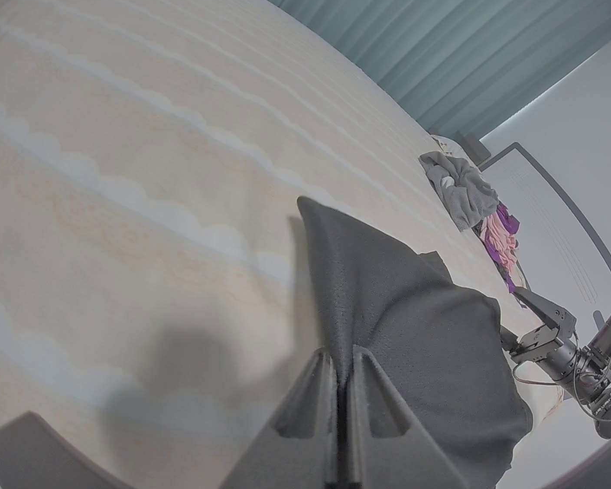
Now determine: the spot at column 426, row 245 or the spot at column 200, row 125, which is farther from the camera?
The spot at column 426, row 245.
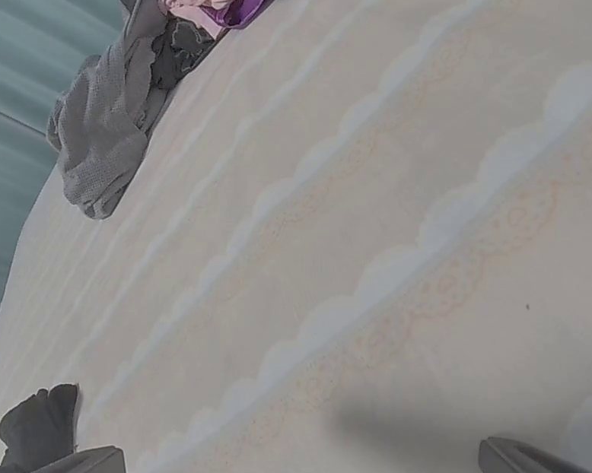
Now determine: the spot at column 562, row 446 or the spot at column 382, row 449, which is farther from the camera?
The spot at column 382, row 449.
